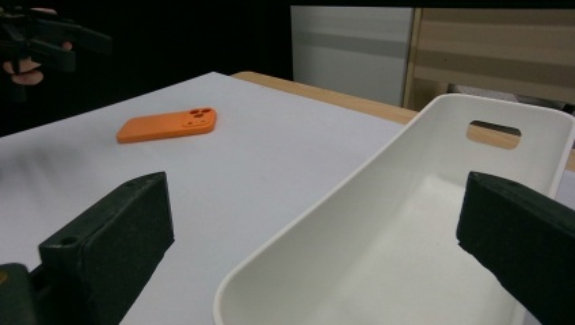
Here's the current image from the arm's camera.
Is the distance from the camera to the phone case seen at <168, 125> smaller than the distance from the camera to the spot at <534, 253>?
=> no
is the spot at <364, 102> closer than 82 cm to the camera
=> yes
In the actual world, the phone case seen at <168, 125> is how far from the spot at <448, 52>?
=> I get 1292 mm.
